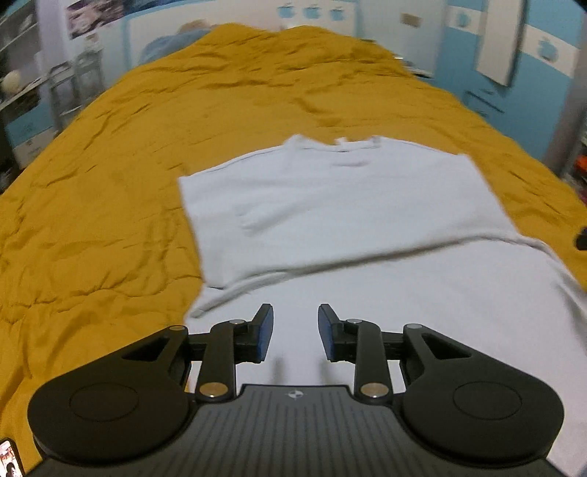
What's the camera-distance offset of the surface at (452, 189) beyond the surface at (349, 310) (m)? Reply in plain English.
Estimated 0.144 m.
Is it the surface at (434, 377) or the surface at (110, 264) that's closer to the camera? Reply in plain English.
The surface at (434, 377) is closer to the camera.
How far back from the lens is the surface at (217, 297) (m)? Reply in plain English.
Roughly 0.237 m from the viewpoint.
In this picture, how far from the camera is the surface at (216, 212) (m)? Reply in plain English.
Depth: 0.319 m.
